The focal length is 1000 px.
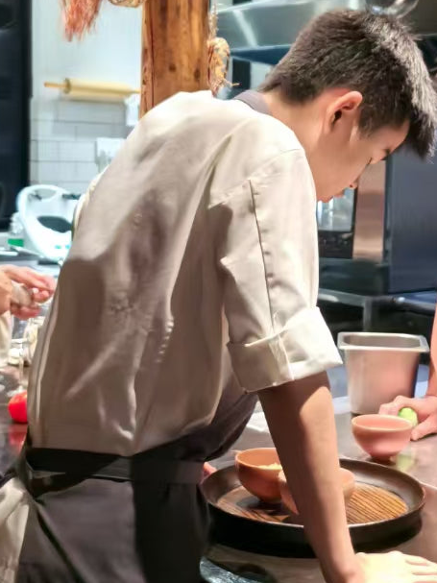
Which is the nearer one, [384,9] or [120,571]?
[120,571]

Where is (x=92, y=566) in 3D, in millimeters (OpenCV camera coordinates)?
(-170, 376, 1438)

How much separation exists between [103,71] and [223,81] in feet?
13.9

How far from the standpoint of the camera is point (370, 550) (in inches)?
62.0

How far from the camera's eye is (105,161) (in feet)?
20.5

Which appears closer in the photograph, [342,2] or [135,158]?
[135,158]

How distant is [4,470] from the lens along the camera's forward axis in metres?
2.15

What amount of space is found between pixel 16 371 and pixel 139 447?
1500 millimetres

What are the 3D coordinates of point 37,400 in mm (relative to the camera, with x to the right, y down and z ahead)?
(-258, 154, 1498)

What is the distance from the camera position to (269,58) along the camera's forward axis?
585 cm

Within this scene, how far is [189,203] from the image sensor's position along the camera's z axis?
135 centimetres

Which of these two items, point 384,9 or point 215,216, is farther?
point 384,9

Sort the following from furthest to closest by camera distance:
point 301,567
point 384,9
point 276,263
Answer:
point 384,9
point 301,567
point 276,263

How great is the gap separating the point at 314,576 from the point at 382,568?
0.40 feet

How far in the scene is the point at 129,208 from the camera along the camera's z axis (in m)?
1.38

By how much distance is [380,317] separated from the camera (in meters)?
4.94

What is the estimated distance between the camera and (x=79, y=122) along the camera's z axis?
6.72 metres

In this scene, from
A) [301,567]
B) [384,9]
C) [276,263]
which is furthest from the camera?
[384,9]

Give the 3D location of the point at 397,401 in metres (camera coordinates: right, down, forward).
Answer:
(0.40, 0.25, 2.25)

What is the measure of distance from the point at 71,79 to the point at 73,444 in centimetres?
541

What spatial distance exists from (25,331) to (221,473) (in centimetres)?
133

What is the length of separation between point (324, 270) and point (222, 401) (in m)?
3.83

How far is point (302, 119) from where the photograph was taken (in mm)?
1476
